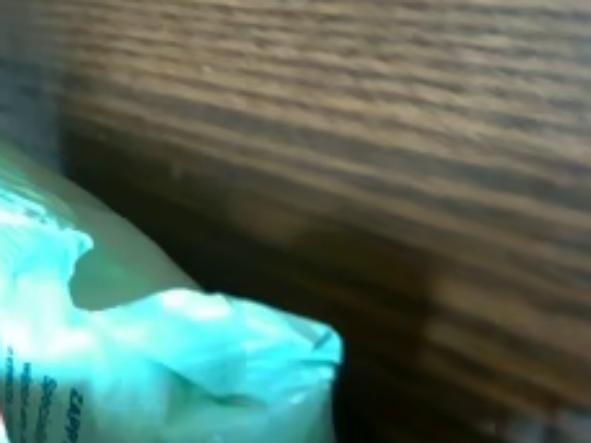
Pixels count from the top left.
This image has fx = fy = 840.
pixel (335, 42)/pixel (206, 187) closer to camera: Pixel (335, 42)
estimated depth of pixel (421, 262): 9 cm
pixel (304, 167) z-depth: 9 cm
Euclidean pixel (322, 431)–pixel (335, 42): 4 cm
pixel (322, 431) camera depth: 8 cm
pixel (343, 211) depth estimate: 9 cm
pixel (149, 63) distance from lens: 10 cm
